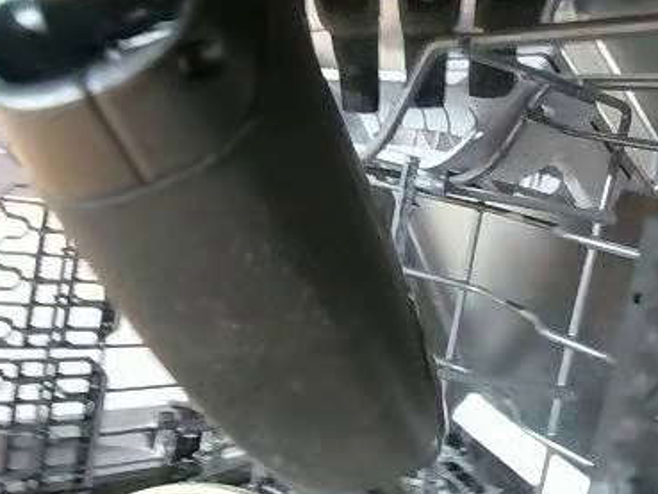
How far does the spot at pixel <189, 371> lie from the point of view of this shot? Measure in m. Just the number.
0.077
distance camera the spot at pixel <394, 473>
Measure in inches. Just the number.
3.9
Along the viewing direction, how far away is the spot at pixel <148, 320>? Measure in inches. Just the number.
2.8
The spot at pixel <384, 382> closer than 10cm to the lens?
Yes.
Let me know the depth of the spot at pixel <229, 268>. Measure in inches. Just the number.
2.5
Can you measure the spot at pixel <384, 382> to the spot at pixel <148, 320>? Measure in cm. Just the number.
3.5
